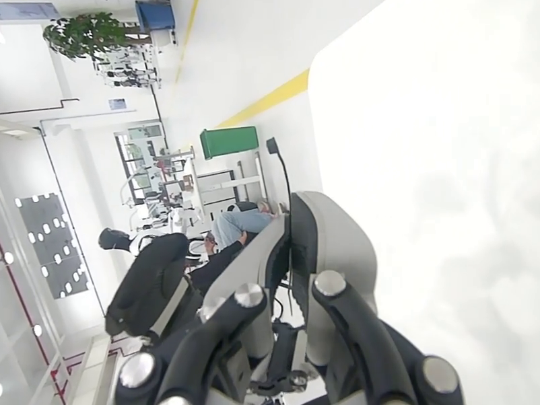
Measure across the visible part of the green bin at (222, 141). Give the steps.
Physical size ≈ 46.5 cm
Opposite edges: (202, 145), (257, 133)
Size in pixels = sqrt((257 - 202)^2 + (145 - 133)^2) = 56 px
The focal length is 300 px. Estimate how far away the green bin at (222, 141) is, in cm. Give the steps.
Distance = focal length * physical size / size in pixels = 300 * 46.5 / 56 = 249.1 cm
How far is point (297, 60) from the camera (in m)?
1.759
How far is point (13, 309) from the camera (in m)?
5.060
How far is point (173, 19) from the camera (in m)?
4.442
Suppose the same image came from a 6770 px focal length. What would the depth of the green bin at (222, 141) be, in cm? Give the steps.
Distance = focal length * physical size / size in pixels = 6770 * 46.5 / 56 = 5621.5 cm
